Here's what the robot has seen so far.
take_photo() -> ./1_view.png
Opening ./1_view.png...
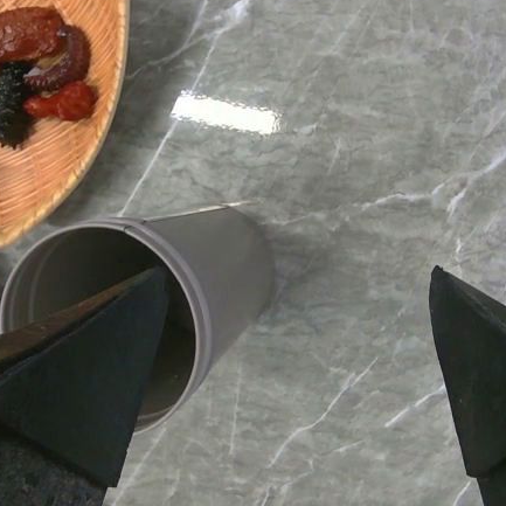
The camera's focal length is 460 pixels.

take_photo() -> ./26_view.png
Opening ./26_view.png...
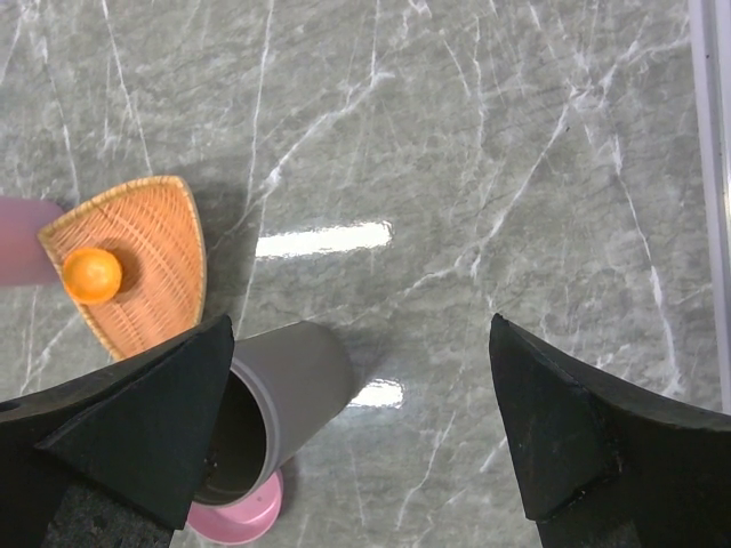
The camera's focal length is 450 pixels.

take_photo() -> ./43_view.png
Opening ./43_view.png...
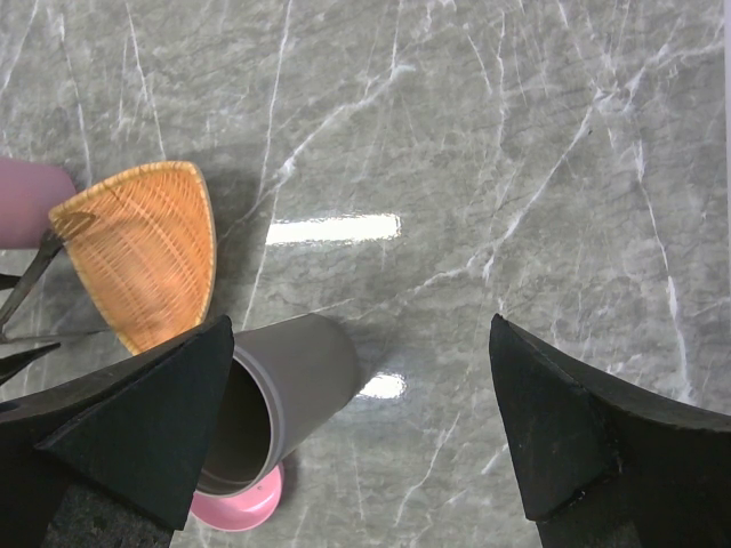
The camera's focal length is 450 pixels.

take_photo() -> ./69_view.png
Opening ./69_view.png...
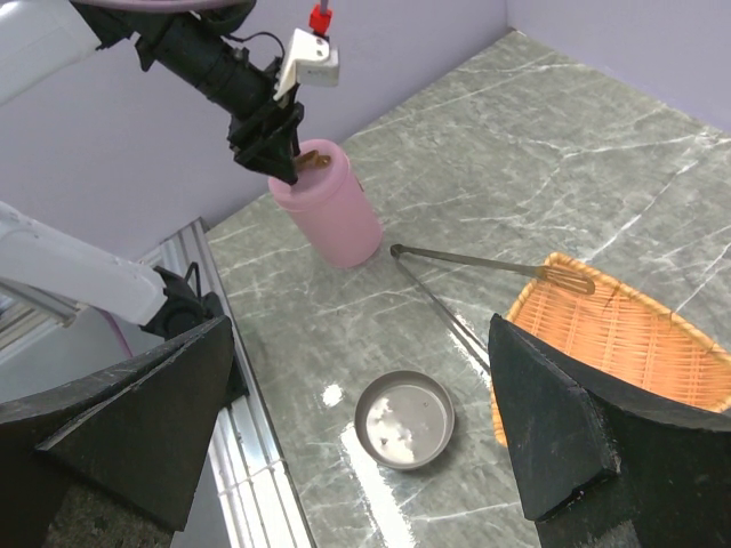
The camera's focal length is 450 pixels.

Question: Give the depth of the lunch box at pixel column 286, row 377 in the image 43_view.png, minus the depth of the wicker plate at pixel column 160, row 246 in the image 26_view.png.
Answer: -0.175 m.

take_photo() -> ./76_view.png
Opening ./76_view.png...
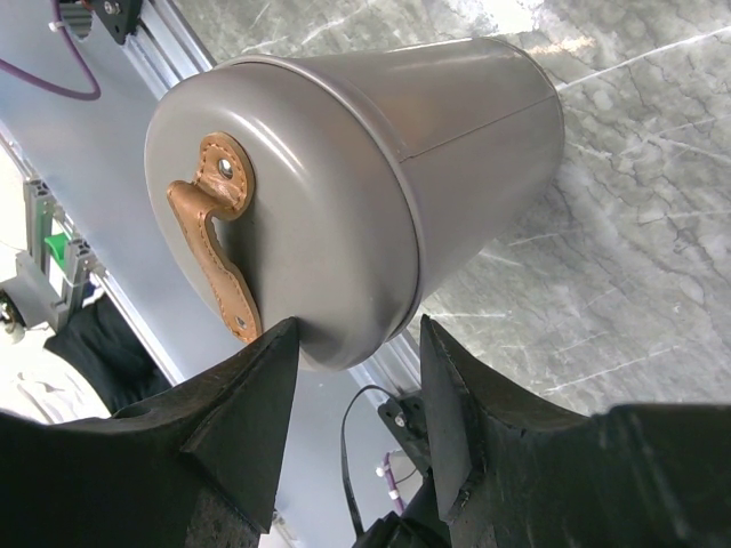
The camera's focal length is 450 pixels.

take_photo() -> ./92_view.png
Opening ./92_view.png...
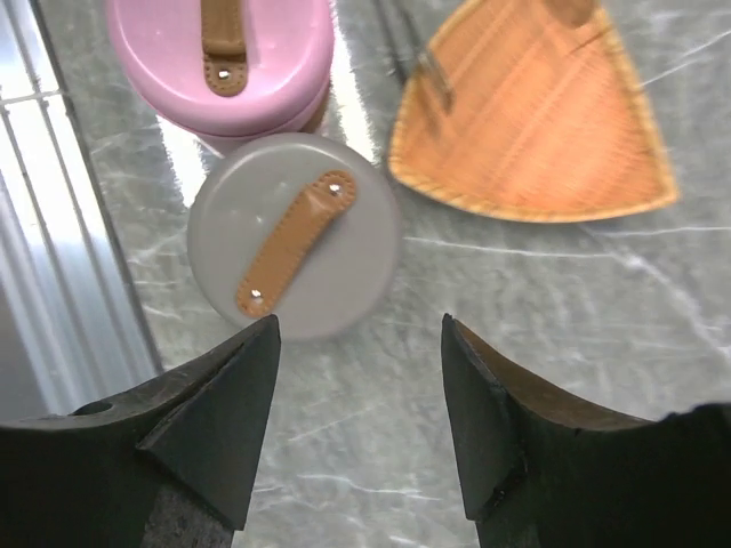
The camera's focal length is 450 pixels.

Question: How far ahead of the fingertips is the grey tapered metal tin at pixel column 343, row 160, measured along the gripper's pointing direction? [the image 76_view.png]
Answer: 0.010 m.

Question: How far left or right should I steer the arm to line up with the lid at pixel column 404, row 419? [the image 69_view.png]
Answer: Right by 0.040 m.

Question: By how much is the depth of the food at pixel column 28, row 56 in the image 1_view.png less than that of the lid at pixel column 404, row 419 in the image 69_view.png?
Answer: 0.174 m.

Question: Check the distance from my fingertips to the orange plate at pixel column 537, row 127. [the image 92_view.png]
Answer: 0.315 m.

